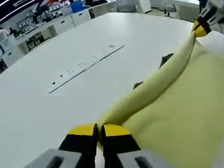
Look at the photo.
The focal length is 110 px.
1. camera distance: the white table at 28,110 less than the long socket strip at 84,65?
Yep.
2. Please tell me the depth of the spot at pixel 43,39 as seen from the camera. Use centimeters.
370.8
3. Please identify which of the spot at pixel 107,8 and the spot at pixel 80,71 is nearest the camera.
spot at pixel 80,71
4. I want to know how far the spot at pixel 161,19 is from the camera. Use centimeters.
54.2
